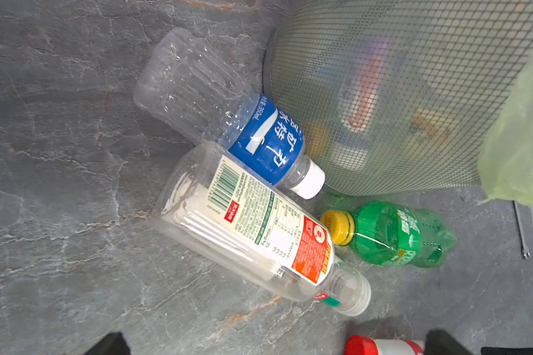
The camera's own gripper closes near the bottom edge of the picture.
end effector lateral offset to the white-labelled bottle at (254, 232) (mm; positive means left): +9
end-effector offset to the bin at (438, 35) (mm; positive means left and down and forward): (-88, -81, +108)
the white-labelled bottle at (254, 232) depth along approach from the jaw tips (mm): 97
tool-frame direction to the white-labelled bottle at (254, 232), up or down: down
